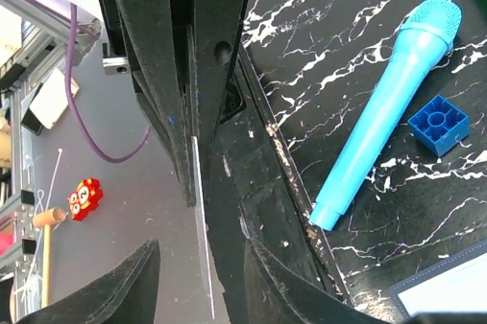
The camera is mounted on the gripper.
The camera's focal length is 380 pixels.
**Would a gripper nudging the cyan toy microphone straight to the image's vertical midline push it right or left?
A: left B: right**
A

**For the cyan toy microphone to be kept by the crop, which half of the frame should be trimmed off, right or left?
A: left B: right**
A

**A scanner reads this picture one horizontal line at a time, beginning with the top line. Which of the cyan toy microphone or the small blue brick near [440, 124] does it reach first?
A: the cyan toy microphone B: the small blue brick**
A

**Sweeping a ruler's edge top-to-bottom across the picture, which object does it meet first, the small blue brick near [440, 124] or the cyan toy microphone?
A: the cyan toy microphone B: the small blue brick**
A

